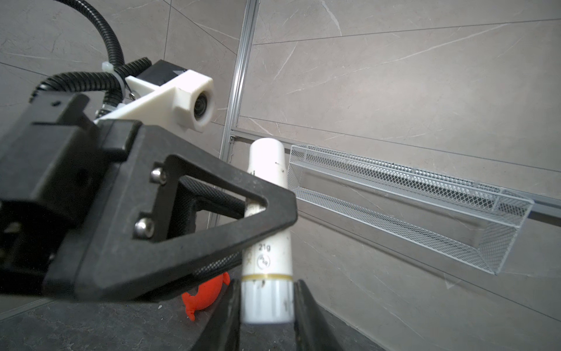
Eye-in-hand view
**Question:** How would the gripper need to translate, in its own coordinates, for its tips to touch the glue stick at (266, 243)? Report lengths in centimeters. No need to be exact. Digits only. Count left and down and forward as positive.
**Answer:** (+0, -2, +1)

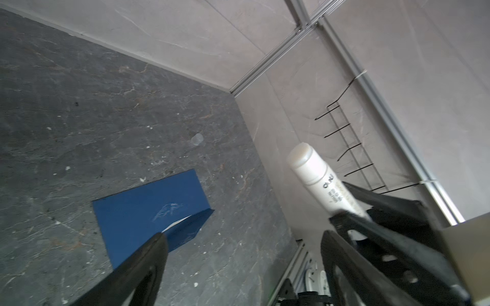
**Question:** How would the gripper need to translate, in its own coordinates, for its tips to touch the white glue stick at (315, 175)? Report lengths in centimeters. No need to be exact. Digits only. Count left and down and forward as positive.
**Answer:** (-5, -1, +4)

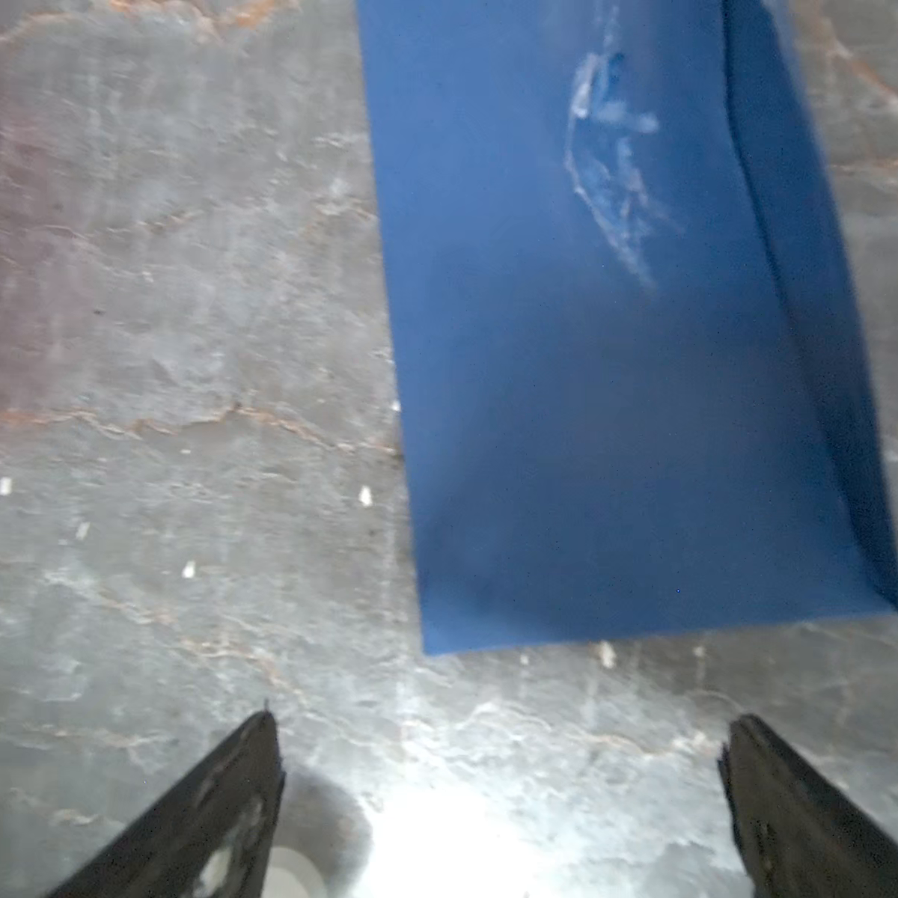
**Question:** How would the gripper need to translate, in its own coordinates, for its tips to touch the matte navy envelope at (596, 388)? Report lengths in centimeters. No need to be exact. Digits only. Use signs: + is left and down and forward.
**Answer:** (-2, -4, +6)

